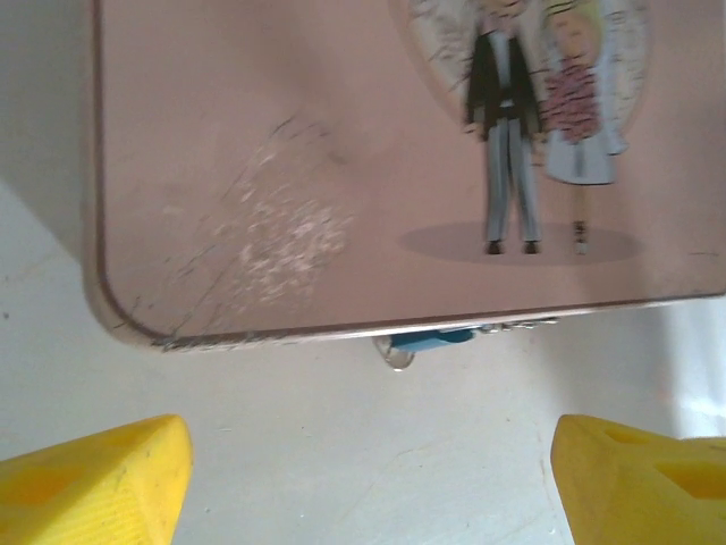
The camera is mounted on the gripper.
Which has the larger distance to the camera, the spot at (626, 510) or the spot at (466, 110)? The spot at (466, 110).
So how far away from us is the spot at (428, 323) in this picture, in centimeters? Around 11.0 cm.
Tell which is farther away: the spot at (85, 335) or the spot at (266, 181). The spot at (85, 335).
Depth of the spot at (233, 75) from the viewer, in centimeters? Around 8.7 cm.
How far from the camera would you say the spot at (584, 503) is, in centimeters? Around 8.1 cm.
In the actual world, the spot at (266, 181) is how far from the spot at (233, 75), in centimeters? Around 2.1 cm.
